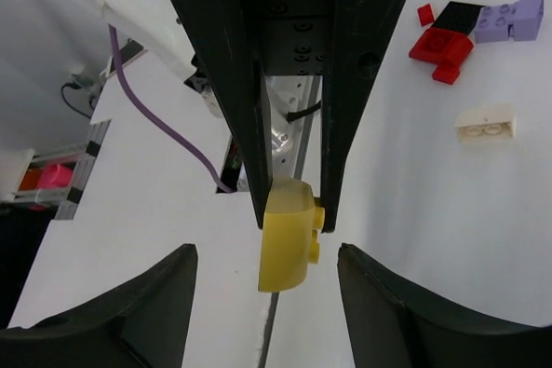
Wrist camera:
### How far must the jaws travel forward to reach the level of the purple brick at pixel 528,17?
Approximately 281 millimetres.

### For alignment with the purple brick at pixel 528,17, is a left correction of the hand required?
No.

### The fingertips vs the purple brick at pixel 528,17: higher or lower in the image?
Lower.

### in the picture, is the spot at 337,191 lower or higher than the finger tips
Higher.

